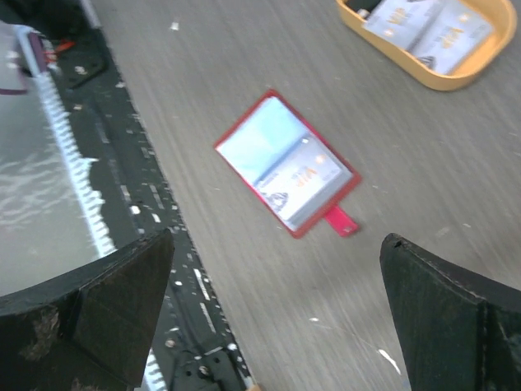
Give me the width of the VIP credit card at pixel x=304, y=176, please. A rough figure will do. Don't use digits.
nine centimetres
At what distance from the camera does the oval tan tray at pixel x=500, y=14 appear? A rough figure will do. Don't use digits.
thirty-six centimetres
How far off is the red card holder from whoever took this picture? A rough figure will do. Don't use digits.
forty centimetres
